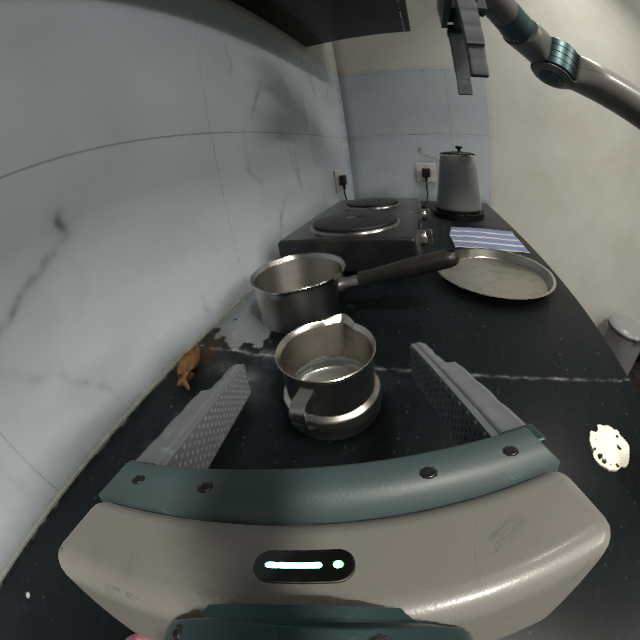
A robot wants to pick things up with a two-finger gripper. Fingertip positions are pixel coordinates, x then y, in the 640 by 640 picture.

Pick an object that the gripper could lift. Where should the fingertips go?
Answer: [[286, 417], [385, 386]]

